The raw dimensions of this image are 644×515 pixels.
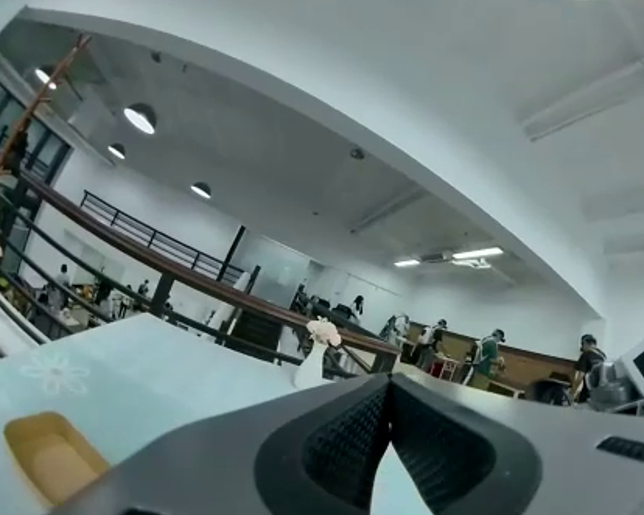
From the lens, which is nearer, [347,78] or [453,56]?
[347,78]

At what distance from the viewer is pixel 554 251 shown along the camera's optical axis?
1627 mm

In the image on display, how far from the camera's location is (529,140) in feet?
5.62

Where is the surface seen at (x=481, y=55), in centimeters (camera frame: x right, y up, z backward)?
(132.1, 191.2, -141.4)

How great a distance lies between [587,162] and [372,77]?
2.59 m

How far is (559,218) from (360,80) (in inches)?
99.96

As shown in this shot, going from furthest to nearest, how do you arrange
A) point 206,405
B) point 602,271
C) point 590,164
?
point 602,271 → point 590,164 → point 206,405

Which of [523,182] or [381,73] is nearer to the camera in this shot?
[381,73]

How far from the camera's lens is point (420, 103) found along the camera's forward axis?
1.47 metres

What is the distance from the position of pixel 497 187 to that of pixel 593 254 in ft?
7.79

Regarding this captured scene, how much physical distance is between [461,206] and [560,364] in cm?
349.6

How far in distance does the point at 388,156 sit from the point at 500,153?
118.8cm

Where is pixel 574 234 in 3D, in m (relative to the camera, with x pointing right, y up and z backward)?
(3.031, 0.310, -1.803)

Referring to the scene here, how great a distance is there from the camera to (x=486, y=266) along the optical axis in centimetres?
376.2

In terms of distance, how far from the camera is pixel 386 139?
1.34 m

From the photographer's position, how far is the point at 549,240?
1628 millimetres

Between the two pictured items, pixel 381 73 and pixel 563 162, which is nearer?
pixel 381 73

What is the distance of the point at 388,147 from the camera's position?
1.38 metres

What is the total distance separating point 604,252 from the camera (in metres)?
1.97

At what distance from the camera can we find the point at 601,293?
5.976 ft

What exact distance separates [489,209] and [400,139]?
2.863ft

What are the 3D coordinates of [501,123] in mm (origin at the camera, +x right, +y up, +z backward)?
(1669, 1357, -1658)

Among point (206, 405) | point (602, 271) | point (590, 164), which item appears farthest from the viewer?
point (602, 271)
